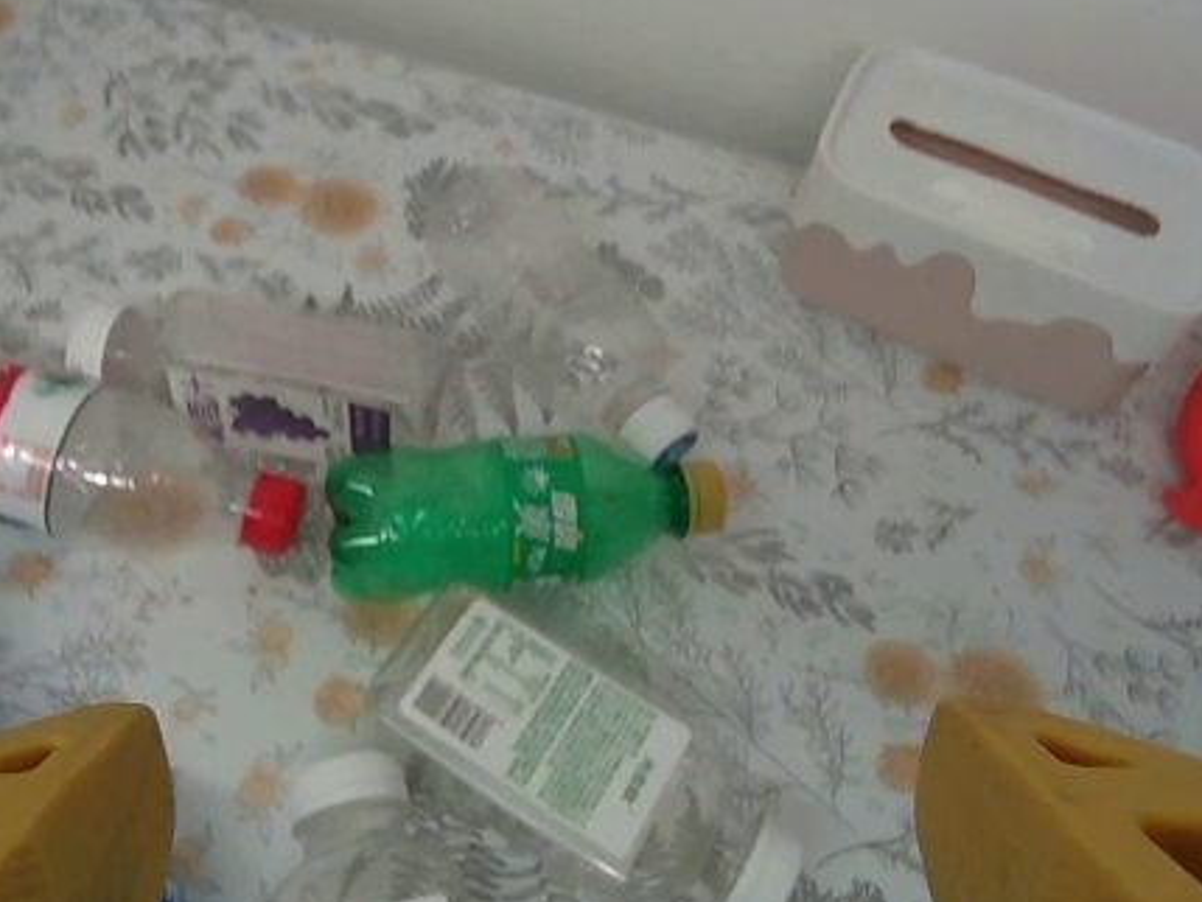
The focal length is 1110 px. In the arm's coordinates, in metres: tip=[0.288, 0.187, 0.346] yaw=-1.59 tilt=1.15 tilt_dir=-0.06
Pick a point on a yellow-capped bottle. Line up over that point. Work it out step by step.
Yellow-capped bottle: at (508, 508)
Where the gripper would land: below the image
Offset right in the image ≈ 0.010 m
Offset up in the image ≈ 0.188 m
Image right, in the arm's axes = (cos(yaw), sin(yaw)) = (cos(-1.59), sin(-1.59)) = (-0.019, -1.000)
Image up, in the arm's axes = (-sin(yaw), cos(yaw)) = (1.000, -0.019)
Move = offset right × image right + offset up × image up = 0.010 × (-0.019, -1.000) + 0.188 × (1.000, -0.019) = (0.188, -0.014) m
New position = tip + move = (0.288, 0.187) + (0.188, -0.014) = (0.476, 0.173) m
Distance to move = √(0.188² + (-0.014)²) = 0.189 m
Already lined up (within 0.02 m)? 0.189 ≥ 0.02, so no
